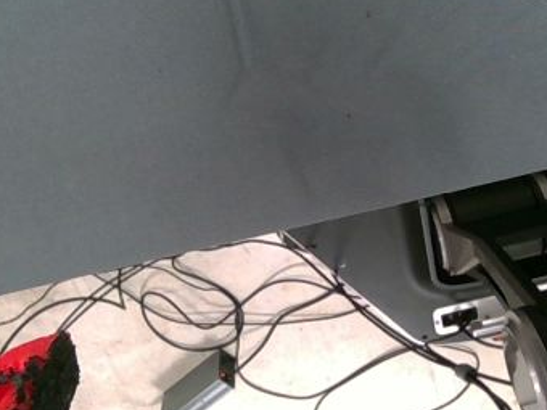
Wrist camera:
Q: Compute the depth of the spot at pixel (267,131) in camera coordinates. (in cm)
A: It's roughly 23.5 cm from the lens.
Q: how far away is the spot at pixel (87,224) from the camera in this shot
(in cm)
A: Approximately 25.1 cm.
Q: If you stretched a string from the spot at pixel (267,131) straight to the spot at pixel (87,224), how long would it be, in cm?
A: Roughly 8.1 cm.
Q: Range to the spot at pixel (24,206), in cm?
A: It's about 24.6 cm away.
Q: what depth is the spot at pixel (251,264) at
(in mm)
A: 1259 mm, roughly.
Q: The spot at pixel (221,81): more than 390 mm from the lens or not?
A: No
